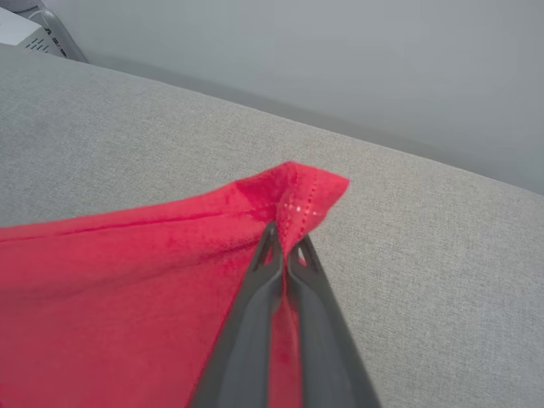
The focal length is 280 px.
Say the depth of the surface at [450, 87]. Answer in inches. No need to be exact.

16 in.

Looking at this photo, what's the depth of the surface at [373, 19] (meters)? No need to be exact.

0.36 m.

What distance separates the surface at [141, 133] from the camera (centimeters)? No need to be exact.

31 cm.

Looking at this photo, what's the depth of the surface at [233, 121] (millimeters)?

331 mm.

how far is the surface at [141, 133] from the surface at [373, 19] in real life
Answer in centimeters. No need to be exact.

33 cm.

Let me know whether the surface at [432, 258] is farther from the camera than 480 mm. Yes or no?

No.

